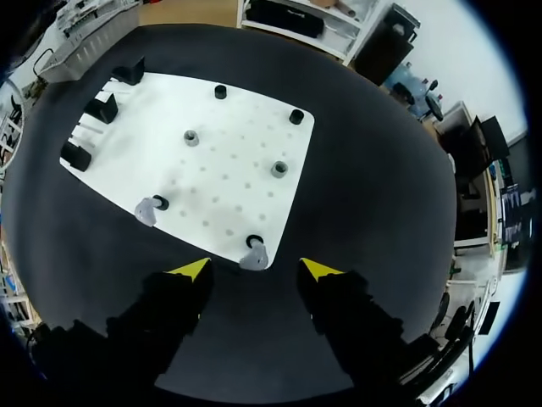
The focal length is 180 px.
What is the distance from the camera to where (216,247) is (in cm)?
13.3

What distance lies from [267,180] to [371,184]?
11.9cm

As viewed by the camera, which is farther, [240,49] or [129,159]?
[240,49]

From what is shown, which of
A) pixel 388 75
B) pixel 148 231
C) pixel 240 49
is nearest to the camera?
pixel 148 231

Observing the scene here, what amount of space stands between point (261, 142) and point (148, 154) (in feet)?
0.35

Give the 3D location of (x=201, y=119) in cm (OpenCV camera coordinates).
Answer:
(-5.6, -7.4, 15.3)

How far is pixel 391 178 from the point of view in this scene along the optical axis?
0.18 meters

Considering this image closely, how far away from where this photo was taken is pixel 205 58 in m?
0.18

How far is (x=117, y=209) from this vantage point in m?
0.13

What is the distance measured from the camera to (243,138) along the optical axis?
155mm

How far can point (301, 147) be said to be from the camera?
6.35 inches

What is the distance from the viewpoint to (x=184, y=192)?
0.451ft

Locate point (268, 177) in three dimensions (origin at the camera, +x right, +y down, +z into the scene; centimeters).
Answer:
(0.7, -1.7, 15.0)

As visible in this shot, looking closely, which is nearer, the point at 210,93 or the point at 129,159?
the point at 129,159

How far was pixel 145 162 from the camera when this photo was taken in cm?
13.7

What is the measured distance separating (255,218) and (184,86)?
0.17 m

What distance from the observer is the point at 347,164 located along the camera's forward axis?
0.17m

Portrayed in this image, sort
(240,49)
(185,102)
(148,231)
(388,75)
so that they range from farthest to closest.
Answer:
(388,75)
(240,49)
(185,102)
(148,231)

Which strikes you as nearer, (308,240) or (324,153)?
(308,240)

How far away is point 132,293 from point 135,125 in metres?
0.17

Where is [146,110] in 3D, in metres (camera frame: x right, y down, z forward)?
(-0.124, -0.094, 0.148)

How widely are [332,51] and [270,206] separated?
1.85 m

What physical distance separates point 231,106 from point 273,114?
43 millimetres
